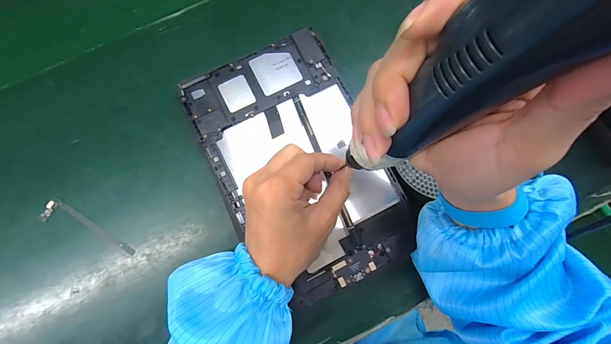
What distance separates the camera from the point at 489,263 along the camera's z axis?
0.185 metres

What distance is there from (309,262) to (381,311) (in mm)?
118

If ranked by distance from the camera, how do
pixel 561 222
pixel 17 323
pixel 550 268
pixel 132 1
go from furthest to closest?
pixel 132 1 > pixel 17 323 > pixel 550 268 > pixel 561 222

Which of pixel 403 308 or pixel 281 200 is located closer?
pixel 281 200

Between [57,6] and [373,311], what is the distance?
46.9 cm

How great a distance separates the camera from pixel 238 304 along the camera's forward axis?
207mm

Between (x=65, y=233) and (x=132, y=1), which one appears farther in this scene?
(x=132, y=1)

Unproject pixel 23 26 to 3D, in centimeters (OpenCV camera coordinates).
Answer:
(-31.6, -16.3, 32.3)

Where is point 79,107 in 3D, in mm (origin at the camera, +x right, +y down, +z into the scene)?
(-237, -67, 302)

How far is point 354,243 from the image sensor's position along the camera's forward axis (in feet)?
0.876

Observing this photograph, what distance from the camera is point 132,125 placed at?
0.300 meters

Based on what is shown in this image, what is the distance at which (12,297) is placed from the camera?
0.277 metres

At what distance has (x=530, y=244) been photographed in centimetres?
17.4

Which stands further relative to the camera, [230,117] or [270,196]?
[230,117]

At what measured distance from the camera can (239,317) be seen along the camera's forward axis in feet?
0.660

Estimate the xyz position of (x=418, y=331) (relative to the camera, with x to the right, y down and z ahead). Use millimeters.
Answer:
(171, 241, 436)

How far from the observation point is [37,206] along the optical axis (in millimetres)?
285

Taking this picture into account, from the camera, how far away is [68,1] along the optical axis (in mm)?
318

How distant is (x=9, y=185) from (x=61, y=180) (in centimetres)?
4.6

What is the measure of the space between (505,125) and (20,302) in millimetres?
415

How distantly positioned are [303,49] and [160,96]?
0.517 feet

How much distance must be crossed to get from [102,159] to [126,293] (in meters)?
0.136

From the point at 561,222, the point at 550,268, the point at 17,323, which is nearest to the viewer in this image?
the point at 561,222
